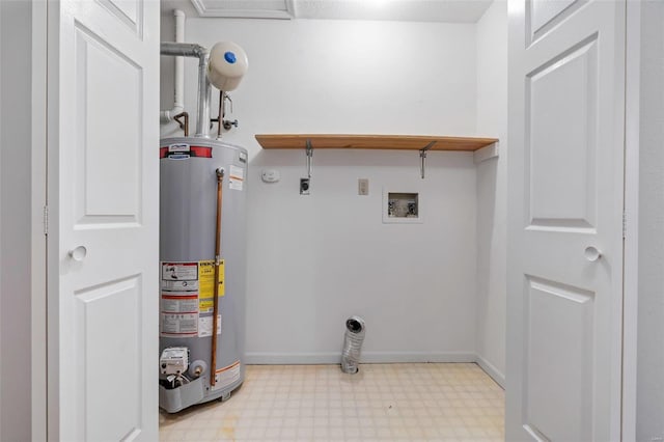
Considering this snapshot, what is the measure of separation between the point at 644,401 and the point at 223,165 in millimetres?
1851

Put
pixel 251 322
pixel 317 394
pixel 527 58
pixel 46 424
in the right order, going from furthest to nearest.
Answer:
pixel 251 322, pixel 317 394, pixel 527 58, pixel 46 424

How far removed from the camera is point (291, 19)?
2.10 m

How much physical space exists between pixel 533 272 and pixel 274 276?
5.13 ft

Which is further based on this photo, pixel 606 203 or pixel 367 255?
pixel 367 255

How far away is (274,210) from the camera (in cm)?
211

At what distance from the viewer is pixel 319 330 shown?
2.12 meters

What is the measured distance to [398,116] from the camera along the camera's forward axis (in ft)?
7.03

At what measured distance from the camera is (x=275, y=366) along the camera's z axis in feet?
6.79

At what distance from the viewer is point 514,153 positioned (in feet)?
3.78

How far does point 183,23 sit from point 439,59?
1799 mm

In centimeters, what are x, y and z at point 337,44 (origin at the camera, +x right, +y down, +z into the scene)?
(4, -127, 212)

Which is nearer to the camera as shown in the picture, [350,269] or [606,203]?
[606,203]

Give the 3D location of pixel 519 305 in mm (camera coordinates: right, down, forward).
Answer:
(704, 318, 1117)

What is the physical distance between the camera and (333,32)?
2.12 m

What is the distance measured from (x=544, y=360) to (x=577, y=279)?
0.33 metres

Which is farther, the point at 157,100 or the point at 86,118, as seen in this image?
the point at 157,100

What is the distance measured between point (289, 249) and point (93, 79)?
1455mm

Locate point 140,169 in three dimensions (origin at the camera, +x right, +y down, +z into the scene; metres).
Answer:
(-0.69, -0.18, 1.07)

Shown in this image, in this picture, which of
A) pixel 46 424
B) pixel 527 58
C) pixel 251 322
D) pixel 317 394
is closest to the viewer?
pixel 46 424

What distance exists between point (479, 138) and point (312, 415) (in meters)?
1.85

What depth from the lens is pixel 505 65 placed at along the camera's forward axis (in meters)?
1.81

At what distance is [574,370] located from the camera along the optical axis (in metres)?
0.89
